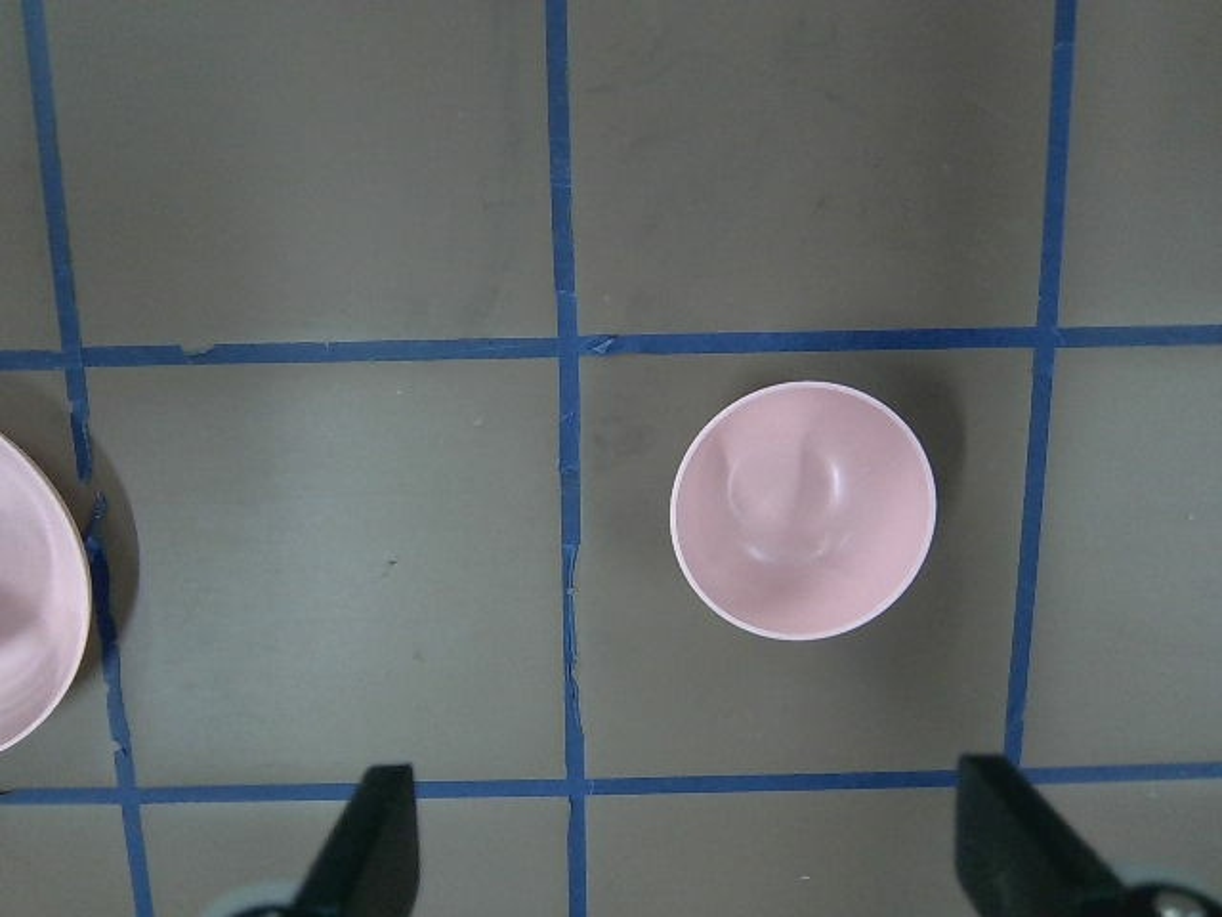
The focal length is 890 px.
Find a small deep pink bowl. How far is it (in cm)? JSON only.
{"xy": [802, 505], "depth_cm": 44.6}
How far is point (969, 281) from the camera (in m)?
0.429
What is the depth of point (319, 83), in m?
0.409
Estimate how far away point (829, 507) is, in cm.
44.4
